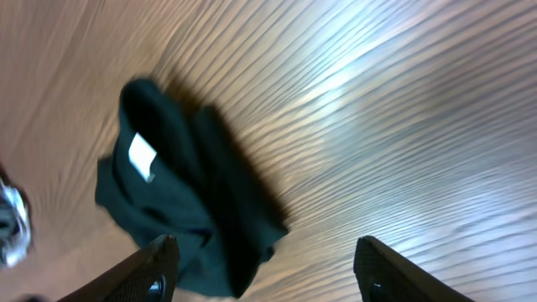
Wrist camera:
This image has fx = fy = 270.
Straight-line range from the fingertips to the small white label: 18 cm.
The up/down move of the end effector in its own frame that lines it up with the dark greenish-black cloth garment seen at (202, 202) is 7 cm down.
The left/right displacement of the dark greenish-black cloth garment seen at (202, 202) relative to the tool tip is 6 cm left.
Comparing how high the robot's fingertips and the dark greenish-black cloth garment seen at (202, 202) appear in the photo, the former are lower.
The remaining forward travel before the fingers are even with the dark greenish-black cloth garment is 13 cm.
